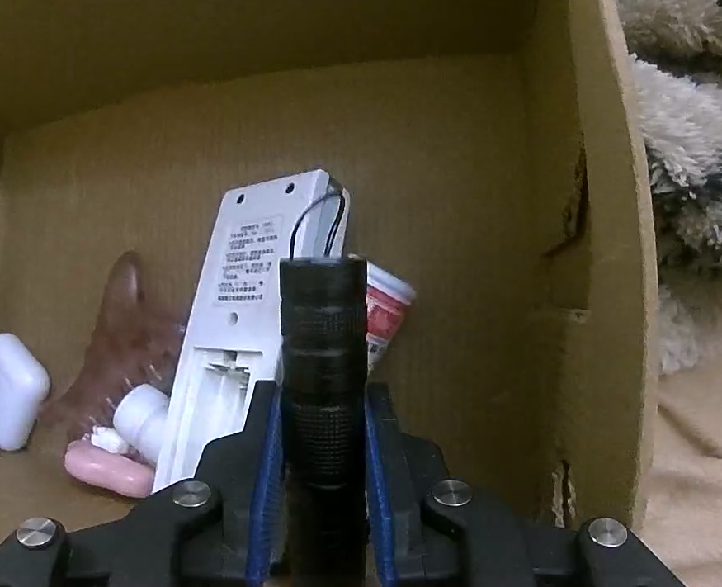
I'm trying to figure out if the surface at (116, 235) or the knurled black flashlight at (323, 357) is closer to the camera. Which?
knurled black flashlight at (323, 357)
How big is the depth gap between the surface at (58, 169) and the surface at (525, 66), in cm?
5
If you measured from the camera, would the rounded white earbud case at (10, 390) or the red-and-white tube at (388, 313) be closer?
red-and-white tube
